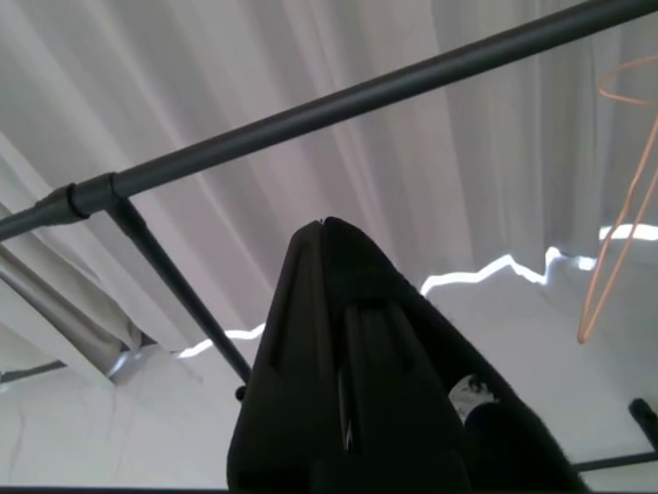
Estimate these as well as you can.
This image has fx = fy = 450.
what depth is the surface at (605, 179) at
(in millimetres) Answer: 1309 millimetres
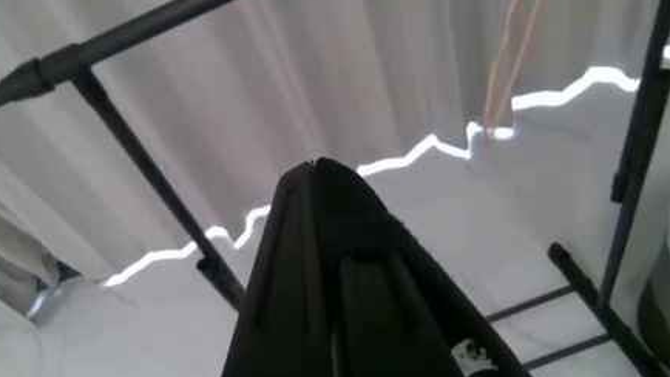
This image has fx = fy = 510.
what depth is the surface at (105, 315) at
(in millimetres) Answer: 1638 millimetres
